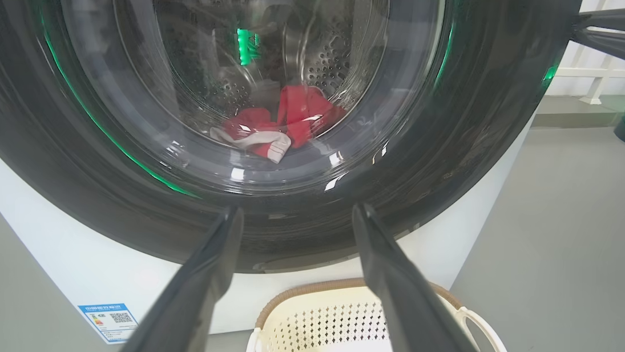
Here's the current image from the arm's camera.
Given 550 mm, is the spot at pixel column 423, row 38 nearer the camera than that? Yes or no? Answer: yes
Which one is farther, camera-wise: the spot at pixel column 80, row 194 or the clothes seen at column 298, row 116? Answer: the clothes seen at column 298, row 116
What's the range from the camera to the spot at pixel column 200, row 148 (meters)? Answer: approximately 0.309 m
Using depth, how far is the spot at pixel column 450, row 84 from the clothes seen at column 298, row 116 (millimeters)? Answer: approximately 172 mm
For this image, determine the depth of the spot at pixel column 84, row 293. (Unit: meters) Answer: approximately 0.352 m
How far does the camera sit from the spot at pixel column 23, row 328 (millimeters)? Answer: approximately 462 mm
